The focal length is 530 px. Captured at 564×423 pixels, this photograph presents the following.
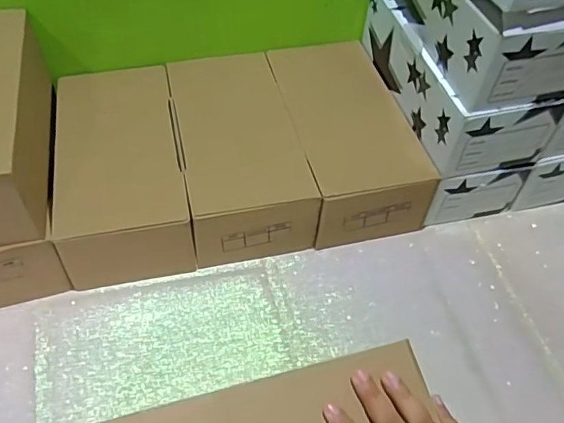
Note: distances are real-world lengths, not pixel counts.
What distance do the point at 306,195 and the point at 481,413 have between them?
0.912 feet

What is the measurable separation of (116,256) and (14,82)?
20.5 centimetres

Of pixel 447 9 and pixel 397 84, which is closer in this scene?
pixel 447 9

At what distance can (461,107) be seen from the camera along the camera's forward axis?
1.785ft

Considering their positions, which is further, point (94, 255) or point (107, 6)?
point (107, 6)

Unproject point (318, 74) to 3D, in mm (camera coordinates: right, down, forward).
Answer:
(48, -180, 704)

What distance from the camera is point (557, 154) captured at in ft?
2.082

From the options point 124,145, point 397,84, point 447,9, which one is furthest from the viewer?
point 397,84

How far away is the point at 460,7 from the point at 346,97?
0.599 feet

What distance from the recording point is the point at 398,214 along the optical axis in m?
0.631

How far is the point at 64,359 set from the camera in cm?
53.7

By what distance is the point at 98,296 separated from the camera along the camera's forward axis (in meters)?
0.589

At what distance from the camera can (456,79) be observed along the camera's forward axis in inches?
21.66

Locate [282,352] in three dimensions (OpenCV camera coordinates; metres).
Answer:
(0.000, 0.149, 0.565)

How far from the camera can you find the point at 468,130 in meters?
0.553

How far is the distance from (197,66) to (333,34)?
0.195 metres

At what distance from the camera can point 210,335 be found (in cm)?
57.1

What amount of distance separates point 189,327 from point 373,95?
1.184ft

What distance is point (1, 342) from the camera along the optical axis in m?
0.549

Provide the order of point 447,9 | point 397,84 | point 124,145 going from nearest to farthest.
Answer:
point 447,9 < point 124,145 < point 397,84

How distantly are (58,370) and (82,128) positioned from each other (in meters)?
0.277

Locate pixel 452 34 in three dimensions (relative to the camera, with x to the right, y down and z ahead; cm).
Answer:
(17.1, -17.8, 54.4)
